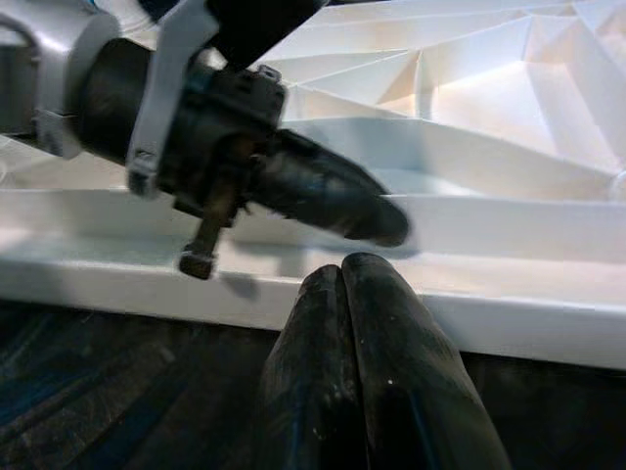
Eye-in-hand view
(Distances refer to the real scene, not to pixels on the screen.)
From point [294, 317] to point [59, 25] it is 127 millimetres.
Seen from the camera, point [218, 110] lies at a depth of 138 millimetres.
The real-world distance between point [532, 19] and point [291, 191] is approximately 319 millimetres.
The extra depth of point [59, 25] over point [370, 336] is 64 millimetres.
